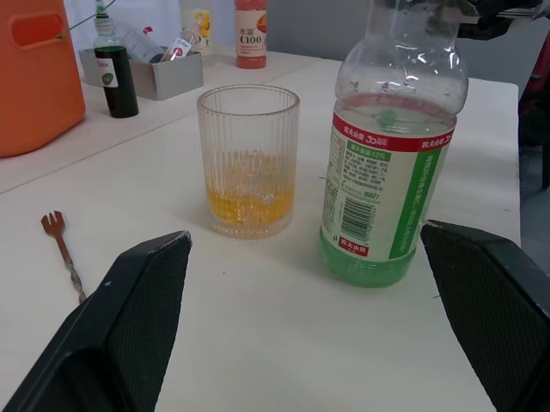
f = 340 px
Can you tell me which is farther away, pixel <27, 244> or pixel <445, 113>?
Options: pixel <445, 113> | pixel <27, 244>
pixel <27, 244>
is pixel <363, 77> behind pixel <40, 231> depth-wise
Options: Yes | No
No
Please report the distance between the lens and pixel <487, 285>.
Options: 5.9 inches | 8.7 inches | 2.8 inches | 4.1 inches
2.8 inches
Find the distance between pixel <27, 244> and pixel <445, 113>.
Options: 5.5 inches | 11.0 inches | 22.0 inches | 2.7 inches
11.0 inches
Estimate depth: pixel <363, 216>.
Options: 7.5 inches | 15.9 inches
7.5 inches
If I drew a straight line from pixel <363, 77> to pixel <345, 130>, how long would it be?
Options: 0.7 inches | 1.1 inches
1.1 inches
How far is pixel <363, 216> away from pixel <40, 231>?
Options: 9.2 inches | 5.4 inches
9.2 inches
what depth is pixel <345, 130> at
Options: 7.1 inches | 14.4 inches
7.1 inches
